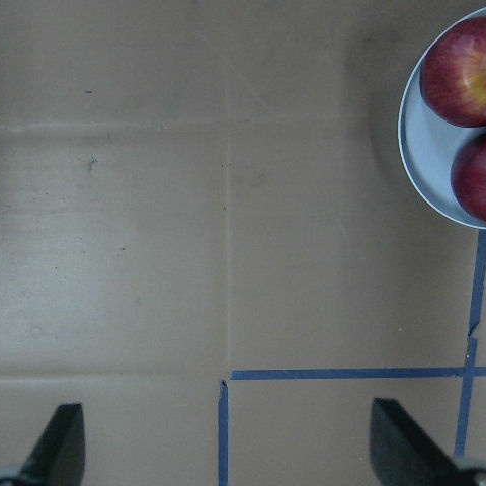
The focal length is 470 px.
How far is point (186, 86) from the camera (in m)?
0.403
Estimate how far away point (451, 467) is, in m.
0.113
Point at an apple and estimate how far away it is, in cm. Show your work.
Pixel: (465, 81)
Opposite edges: (465, 19), (465, 127)
Size in the image = 127 - 19 = 108 px
True size: about 7.6 cm
Depth = focal length * true size / size in the image = 470 * 7.6 / 108 = 33.1 cm
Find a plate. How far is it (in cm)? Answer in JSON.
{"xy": [431, 142], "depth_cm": 39.9}
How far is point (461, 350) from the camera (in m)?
0.449
